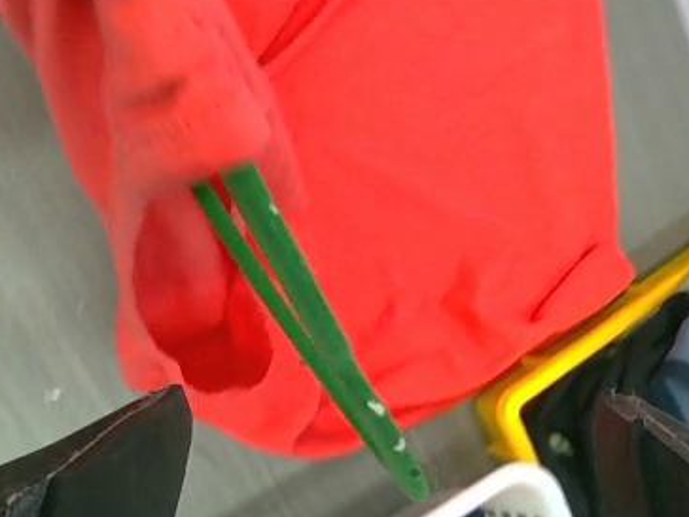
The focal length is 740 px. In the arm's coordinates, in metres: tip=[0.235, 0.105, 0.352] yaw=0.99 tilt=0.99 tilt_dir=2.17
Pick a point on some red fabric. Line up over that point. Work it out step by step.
Red fabric: pixel (415, 8)
Going straight down, the gripper lands at: (121, 352)
Error right in the picture ≈ 0.194 m
Error up in the picture ≈ 0.244 m
Picture right, in the arm's axes = (cos(yaw), sin(yaw)) = (cos(0.99), sin(0.99)) = (0.549, 0.836)
Picture up, in the arm's axes = (-sin(yaw), cos(yaw)) = (-0.836, 0.549)
Move = error right × picture right + error up × picture up = 0.194 × (0.549, 0.836) + 0.244 × (-0.836, 0.549) = (-0.097, 0.296) m
Target = tip + move = (0.235, 0.105) + (-0.097, 0.296) = (0.138, 0.401) m
Distance to move = √((-0.097)² + 0.296²) = 0.311 m
Lined up before moving (within 0.02 m)? 0.311 ≥ 0.02, so no
